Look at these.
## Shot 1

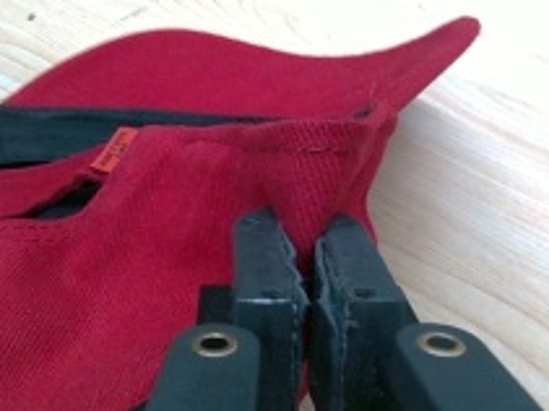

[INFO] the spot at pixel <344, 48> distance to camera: 293 mm.
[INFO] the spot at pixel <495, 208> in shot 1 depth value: 214 mm.
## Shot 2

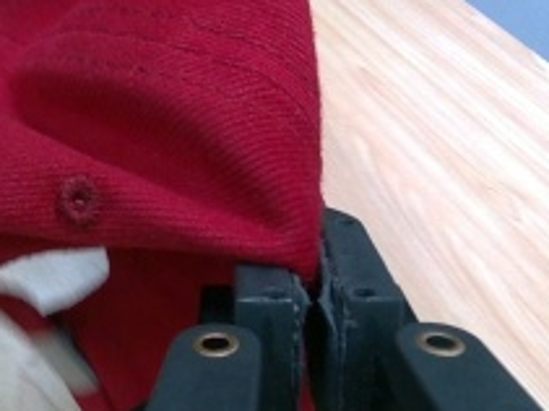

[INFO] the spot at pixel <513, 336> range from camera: 283 mm.
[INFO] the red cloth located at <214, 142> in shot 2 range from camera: 88 mm.
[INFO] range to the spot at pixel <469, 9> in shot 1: 309 mm.
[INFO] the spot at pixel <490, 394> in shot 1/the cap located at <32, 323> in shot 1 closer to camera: The spot at pixel <490, 394> in shot 1.
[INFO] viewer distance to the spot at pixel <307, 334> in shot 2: 92 mm.
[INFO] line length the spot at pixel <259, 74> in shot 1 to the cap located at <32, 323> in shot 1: 150 mm.
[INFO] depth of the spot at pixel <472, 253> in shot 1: 202 mm.
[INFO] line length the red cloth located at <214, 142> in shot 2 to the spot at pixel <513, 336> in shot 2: 245 mm.
